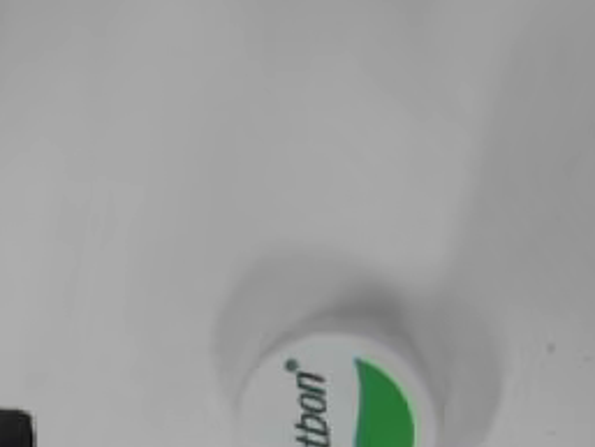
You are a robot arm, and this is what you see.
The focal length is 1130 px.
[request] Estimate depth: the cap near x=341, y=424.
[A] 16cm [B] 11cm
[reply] A
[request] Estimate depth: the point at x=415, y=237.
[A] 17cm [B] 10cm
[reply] A
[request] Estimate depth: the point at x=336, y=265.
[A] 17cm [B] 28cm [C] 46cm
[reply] A
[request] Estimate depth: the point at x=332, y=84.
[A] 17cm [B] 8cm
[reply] A
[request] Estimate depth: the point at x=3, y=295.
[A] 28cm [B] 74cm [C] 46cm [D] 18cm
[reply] D
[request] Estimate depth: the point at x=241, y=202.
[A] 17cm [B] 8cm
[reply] A
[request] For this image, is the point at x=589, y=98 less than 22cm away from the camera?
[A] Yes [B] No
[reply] A
